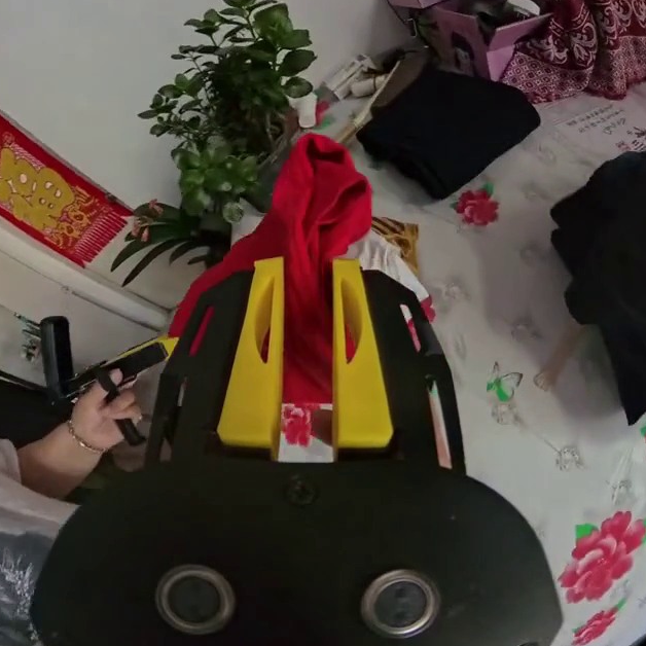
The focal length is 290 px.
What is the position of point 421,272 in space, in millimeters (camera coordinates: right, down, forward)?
(173, -84, 488)

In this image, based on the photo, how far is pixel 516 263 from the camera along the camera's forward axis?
41.2 centimetres

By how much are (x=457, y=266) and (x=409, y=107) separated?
0.400m

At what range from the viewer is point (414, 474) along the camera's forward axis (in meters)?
0.054

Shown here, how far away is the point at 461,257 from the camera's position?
0.462 meters

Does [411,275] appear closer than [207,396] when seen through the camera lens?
No

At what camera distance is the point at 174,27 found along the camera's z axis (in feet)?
1.592

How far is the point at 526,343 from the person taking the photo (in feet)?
1.239

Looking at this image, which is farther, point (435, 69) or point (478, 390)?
point (435, 69)

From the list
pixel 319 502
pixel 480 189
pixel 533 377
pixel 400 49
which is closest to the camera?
pixel 319 502

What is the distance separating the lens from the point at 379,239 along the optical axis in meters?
0.415

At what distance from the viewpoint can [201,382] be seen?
0.072 meters

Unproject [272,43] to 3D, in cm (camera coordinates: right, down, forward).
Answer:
(-6.9, -42.8, 30.5)

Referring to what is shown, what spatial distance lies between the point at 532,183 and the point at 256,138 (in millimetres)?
559

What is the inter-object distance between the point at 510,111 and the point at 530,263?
0.321m

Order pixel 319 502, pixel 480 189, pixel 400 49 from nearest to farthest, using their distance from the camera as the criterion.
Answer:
1. pixel 319 502
2. pixel 480 189
3. pixel 400 49

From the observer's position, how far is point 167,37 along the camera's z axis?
509 millimetres

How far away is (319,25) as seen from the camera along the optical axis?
1.915 ft

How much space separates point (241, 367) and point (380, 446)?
0.041 metres

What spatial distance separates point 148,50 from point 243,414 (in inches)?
43.50

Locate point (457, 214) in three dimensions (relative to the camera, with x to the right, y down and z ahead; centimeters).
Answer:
(25.6, -19.1, 48.5)

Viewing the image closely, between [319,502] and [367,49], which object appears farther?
[367,49]

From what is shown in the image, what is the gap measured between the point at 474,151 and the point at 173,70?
94.4 cm
